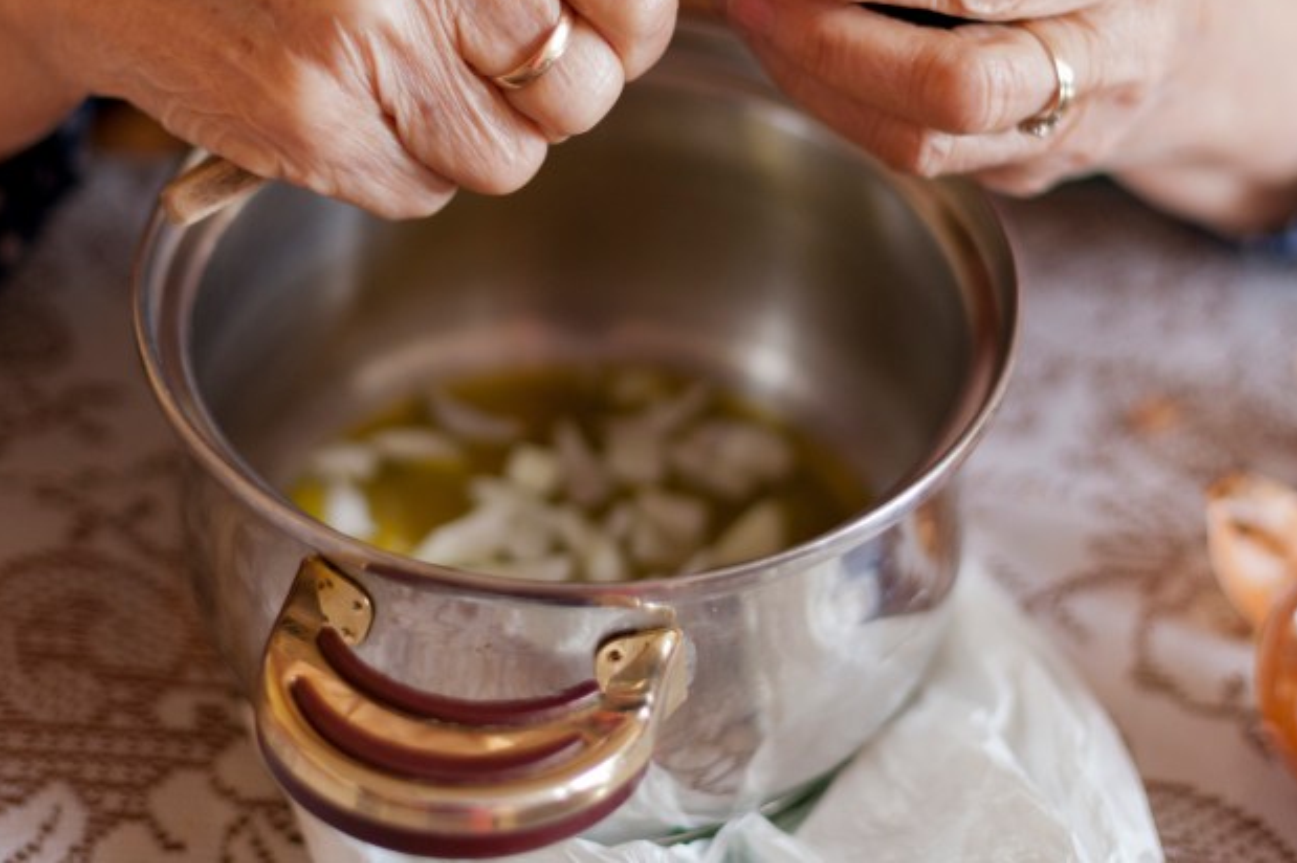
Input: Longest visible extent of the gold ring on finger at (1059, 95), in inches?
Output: 0.8
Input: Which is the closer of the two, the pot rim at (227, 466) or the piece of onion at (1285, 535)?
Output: pot rim
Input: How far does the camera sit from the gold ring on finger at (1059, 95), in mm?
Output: 524
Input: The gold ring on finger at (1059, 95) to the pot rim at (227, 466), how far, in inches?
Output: 7.4
